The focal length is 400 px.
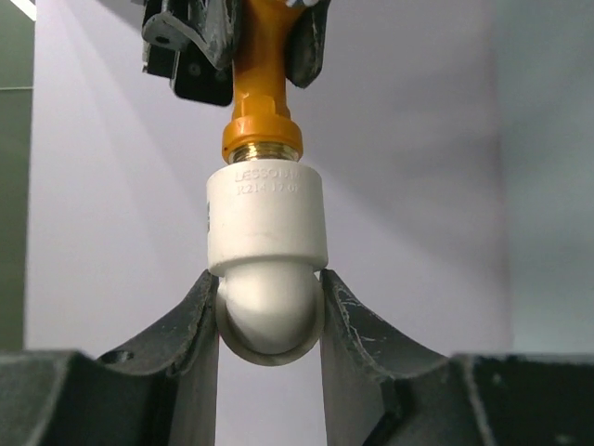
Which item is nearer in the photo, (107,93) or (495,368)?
(495,368)

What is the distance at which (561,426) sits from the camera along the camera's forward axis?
0.031m

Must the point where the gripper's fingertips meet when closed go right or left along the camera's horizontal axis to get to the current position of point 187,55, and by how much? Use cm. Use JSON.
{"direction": "left", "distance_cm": 6.3}

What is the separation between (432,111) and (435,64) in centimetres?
9.9

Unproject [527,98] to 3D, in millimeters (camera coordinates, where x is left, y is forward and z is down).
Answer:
(-382, 669, -205)

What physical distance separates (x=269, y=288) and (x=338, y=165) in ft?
2.289

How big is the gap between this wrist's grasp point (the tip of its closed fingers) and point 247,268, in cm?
3.7

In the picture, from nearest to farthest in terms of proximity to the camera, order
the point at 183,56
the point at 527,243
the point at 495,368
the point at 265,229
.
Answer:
the point at 495,368
the point at 265,229
the point at 183,56
the point at 527,243

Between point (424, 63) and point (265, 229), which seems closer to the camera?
point (265, 229)

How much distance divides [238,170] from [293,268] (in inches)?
1.33

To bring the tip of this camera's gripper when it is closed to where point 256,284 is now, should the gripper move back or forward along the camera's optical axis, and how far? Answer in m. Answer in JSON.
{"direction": "back", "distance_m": 0.037}

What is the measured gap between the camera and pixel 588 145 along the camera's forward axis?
0.540m

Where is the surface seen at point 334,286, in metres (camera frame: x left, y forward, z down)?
(-0.011, 0.116, 0.018)

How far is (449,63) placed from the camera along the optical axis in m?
0.810

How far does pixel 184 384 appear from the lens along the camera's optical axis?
0.173ft

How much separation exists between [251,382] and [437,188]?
1.701ft

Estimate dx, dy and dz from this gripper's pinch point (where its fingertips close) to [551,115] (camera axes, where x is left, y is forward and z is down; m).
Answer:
(-0.393, 0.463, -0.180)

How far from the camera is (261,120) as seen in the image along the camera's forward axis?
0.430 feet

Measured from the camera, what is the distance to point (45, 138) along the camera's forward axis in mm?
770

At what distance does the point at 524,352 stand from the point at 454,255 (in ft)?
0.667

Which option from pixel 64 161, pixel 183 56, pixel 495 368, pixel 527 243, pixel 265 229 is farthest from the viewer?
pixel 64 161

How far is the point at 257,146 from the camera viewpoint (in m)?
0.131

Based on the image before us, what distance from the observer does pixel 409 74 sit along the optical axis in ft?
2.648

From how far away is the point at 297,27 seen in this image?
14.6 centimetres

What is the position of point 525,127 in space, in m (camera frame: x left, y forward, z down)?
(-0.385, 0.680, -0.160)

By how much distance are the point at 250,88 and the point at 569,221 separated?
605mm

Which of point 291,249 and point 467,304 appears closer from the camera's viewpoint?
point 291,249
